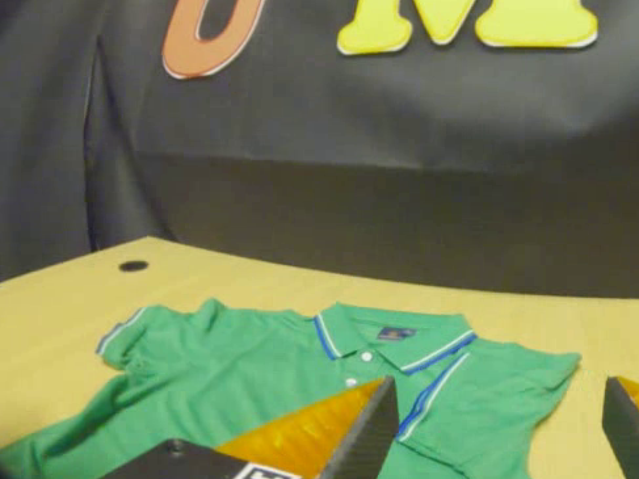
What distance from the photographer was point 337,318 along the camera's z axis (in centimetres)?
46.2

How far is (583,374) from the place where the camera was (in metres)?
0.317

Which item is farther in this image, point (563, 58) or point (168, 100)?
point (168, 100)

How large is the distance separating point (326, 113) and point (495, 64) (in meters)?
0.239

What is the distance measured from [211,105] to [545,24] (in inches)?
21.25

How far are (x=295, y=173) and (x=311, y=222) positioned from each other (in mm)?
83

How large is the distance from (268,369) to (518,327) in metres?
0.280

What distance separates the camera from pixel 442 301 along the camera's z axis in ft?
1.710

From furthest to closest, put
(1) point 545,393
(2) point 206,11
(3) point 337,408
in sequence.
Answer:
(2) point 206,11 → (1) point 545,393 → (3) point 337,408

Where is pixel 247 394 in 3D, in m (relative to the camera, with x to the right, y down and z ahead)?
(-0.077, 0.151, 0.350)

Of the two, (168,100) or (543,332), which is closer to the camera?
(543,332)

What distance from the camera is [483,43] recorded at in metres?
0.427

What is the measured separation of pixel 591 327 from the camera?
0.392m

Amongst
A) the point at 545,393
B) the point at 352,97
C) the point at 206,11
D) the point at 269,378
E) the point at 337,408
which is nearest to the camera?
the point at 337,408

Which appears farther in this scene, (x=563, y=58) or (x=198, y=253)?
(x=198, y=253)

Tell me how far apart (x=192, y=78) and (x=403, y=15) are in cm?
42.0

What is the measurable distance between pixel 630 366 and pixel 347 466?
13.94 inches

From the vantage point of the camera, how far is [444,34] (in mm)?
450

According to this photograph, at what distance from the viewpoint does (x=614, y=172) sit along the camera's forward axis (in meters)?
0.378

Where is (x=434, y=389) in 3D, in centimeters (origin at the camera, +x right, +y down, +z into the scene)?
(8.6, 14.4, 32.5)

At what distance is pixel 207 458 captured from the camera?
0.091 m

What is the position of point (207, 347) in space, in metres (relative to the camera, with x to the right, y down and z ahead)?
(-0.131, 0.127, 0.433)

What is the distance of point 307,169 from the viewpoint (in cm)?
59.1
